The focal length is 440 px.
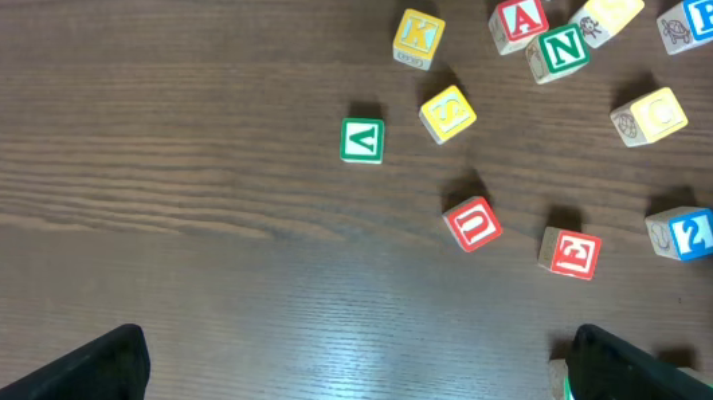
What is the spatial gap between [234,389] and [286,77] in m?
0.261

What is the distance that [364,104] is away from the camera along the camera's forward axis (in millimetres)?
348

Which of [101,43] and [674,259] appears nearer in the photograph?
[674,259]

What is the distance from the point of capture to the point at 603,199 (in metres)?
0.333

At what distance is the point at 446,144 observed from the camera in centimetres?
34.2

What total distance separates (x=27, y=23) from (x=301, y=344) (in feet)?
1.192

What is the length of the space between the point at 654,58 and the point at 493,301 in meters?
0.222

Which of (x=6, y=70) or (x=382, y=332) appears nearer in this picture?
(x=382, y=332)

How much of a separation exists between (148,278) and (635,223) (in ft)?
1.287

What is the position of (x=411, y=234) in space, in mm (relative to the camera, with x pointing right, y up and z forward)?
(43, -27, 346)

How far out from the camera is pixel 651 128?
300 millimetres

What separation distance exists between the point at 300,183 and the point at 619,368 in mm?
296

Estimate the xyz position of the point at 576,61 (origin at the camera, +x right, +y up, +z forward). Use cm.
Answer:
(15.4, 9.7, 30.3)

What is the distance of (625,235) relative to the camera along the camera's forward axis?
1.089 ft

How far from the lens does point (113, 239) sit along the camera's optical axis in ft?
1.207

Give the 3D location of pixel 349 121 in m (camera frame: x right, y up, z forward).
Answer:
(-0.005, 0.057, 0.318)

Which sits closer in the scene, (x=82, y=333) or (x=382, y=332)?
(x=382, y=332)

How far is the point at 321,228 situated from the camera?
35.2cm

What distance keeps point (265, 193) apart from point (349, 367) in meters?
0.156

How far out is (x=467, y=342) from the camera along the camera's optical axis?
1.126 feet

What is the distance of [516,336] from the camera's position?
0.340 meters
